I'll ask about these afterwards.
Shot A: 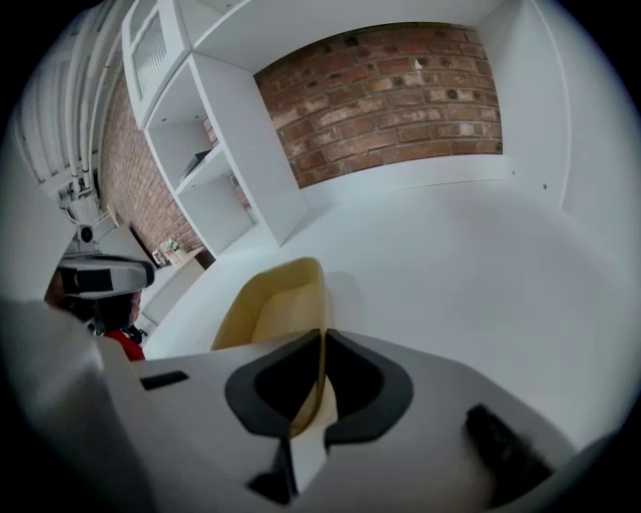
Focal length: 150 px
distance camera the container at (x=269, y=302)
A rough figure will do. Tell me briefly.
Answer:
194 mm or so.
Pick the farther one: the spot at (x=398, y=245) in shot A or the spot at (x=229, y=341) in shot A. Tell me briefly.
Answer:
That's the spot at (x=398, y=245) in shot A.
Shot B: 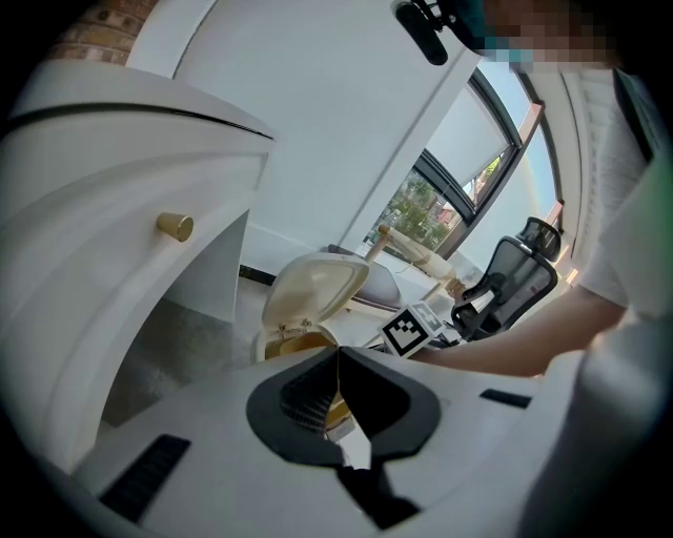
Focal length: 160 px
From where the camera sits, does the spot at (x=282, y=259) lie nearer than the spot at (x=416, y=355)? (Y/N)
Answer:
N.
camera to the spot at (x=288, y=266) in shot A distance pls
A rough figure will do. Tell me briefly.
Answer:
The spot at (x=288, y=266) in shot A sits about 177 mm away.
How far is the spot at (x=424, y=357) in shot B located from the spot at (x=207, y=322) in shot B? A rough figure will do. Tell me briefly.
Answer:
814 mm
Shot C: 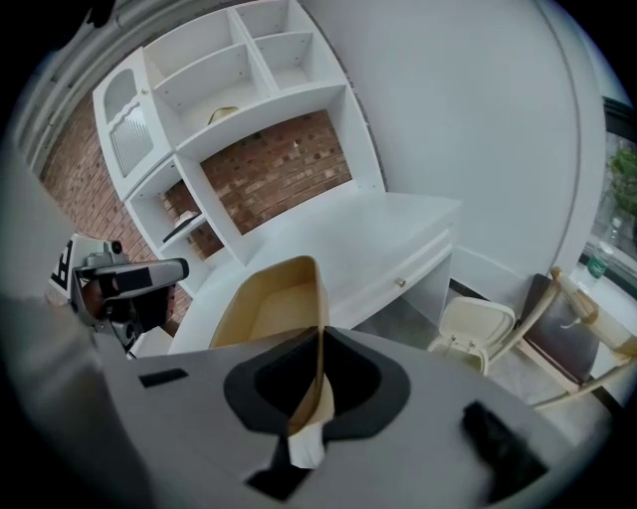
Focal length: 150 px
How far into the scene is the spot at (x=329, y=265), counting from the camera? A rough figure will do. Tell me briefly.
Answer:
363 mm from the camera.
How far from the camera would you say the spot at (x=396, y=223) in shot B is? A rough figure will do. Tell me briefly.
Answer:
Estimated at 1191 mm.
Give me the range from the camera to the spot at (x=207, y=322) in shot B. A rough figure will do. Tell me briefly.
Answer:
Maybe 578 mm.
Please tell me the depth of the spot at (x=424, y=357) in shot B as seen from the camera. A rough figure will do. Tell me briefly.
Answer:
I'd estimate 192 mm.
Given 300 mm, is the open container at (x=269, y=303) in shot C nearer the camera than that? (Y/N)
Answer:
Y.
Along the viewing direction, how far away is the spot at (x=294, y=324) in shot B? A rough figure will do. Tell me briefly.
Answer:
366 mm from the camera.
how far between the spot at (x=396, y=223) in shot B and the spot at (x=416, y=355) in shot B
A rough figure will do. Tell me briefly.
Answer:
Estimated: 1160 mm.
